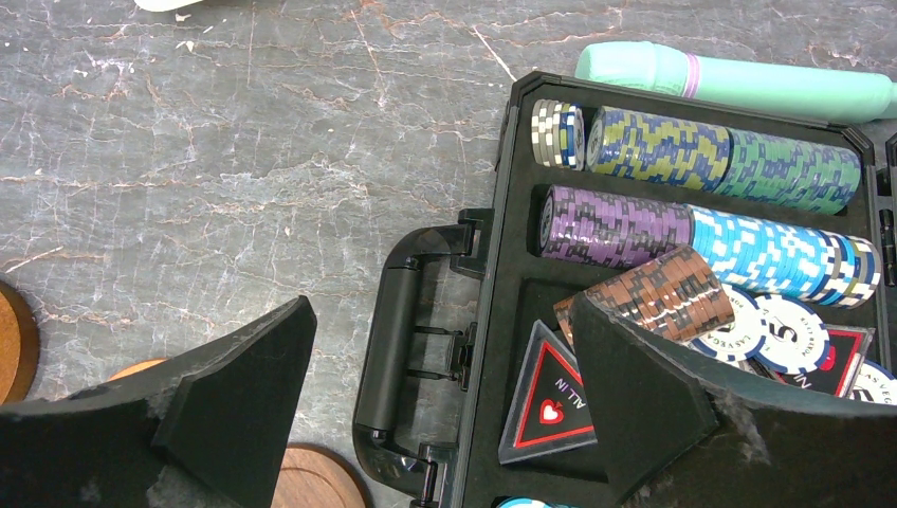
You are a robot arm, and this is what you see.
Measuring the gap starting at the teal tube @ [833, 95] and ending at the gripper, which direction would the ruler point, from the camera's view, right or left?
=> left
Moving the brown saucer @ [20, 344] which way, right or left, would make it more off-centre in the picture?
=> left
